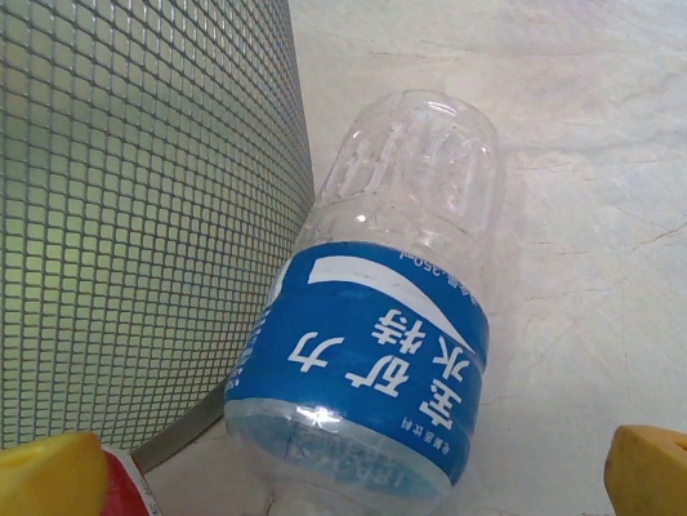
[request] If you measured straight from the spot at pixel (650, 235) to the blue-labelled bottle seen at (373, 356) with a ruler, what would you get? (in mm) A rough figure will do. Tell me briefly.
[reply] Best guess: 147 millimeters.
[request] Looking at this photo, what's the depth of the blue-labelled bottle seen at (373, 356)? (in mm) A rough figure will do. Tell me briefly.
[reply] 109 millimeters or so.
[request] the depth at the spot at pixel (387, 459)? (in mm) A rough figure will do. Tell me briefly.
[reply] 104 millimeters from the camera.
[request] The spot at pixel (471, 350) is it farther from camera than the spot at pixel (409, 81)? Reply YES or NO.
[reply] NO.
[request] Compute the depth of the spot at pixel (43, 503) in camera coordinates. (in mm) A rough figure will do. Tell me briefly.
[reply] It's 75 millimeters away.
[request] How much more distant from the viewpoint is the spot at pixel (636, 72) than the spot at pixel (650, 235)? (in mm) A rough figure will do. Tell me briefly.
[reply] I'd say 67 millimeters.
